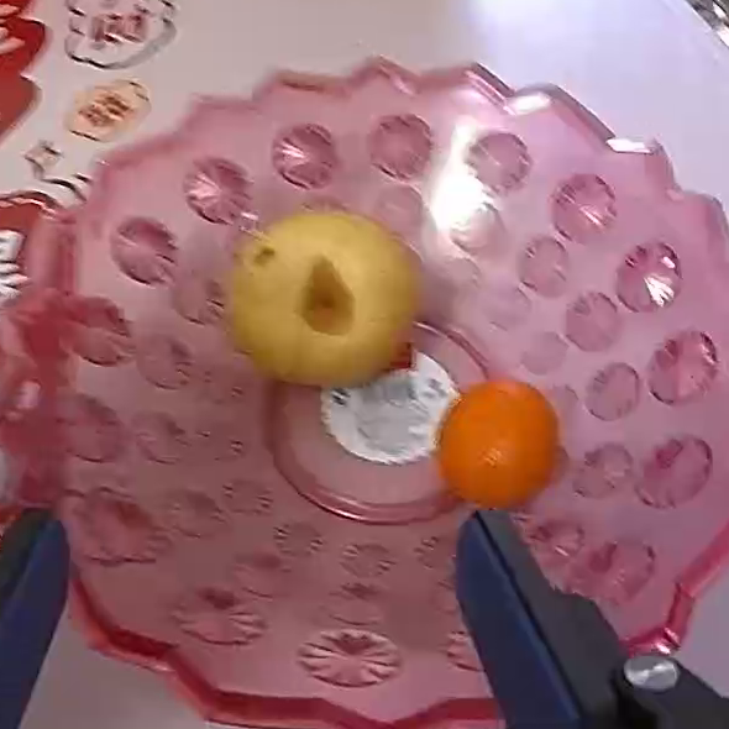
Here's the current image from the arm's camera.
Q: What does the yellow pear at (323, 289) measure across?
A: Roughly 0.069 m
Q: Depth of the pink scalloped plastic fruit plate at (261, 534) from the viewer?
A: Roughly 0.257 m
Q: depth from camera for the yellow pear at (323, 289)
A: Roughly 0.270 m
